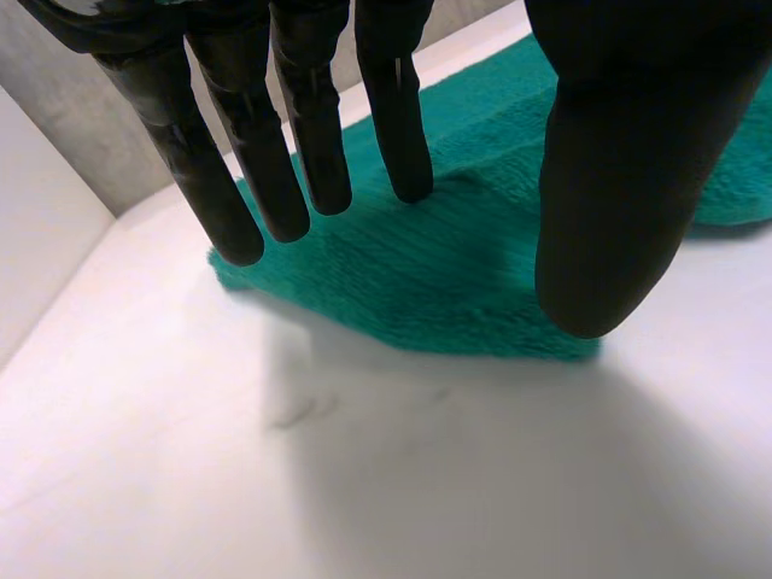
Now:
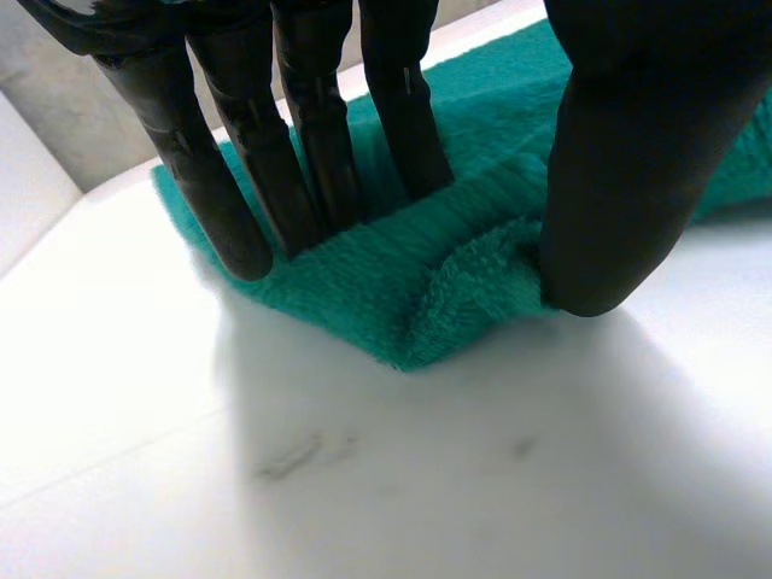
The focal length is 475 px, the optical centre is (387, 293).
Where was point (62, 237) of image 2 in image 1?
[101, 259]
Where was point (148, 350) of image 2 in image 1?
[186, 349]
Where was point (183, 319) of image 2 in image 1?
[212, 323]
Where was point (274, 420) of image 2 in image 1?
[282, 391]
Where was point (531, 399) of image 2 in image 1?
[455, 364]
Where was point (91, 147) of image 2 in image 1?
[120, 176]
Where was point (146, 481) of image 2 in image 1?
[193, 439]
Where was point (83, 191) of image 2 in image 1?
[116, 216]
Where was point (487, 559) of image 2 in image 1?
[414, 462]
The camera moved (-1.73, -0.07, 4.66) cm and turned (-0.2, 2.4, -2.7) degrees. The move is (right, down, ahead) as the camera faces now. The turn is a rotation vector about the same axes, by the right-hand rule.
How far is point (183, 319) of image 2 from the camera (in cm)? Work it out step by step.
Same point in image 1: (212, 323)
Lens distortion: small
Without the rotation = (212, 323) rotated by (0.2, -2.4, 2.7) degrees = (188, 313)
Parallax in y = 313 - 319 = -6 px, too small to triangulate
Depth by eye: about 19.7 cm
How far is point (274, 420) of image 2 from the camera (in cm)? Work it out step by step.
Same point in image 1: (282, 391)
Lens distortion: small
Without the rotation = (282, 391) rotated by (0.2, -2.4, 2.7) degrees = (256, 385)
Parallax in y = 385 - 420 = -35 px
Pixels from centre = 385 - 293 = 92 px
Depth = (focal length * move down - pixels from centre * move ahead) / parallax = (475 * (-0.07) - 92 * 4.66) / (-35) = (-33.25 - 428.72) / (-35) = -461.97 / (-35) = 13.2 cm
